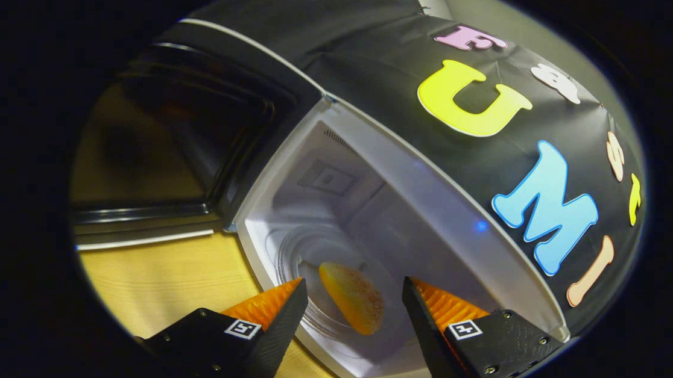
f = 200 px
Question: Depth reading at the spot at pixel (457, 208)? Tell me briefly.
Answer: Close to 9.4 cm.

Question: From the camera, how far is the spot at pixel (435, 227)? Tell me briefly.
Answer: About 10.0 cm.

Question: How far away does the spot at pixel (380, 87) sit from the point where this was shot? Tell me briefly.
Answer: It's roughly 58.6 cm from the lens.

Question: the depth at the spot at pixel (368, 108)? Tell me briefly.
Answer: The depth is 60.9 cm.

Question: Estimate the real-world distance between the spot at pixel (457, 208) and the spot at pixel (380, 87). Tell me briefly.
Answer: About 65.4 cm.

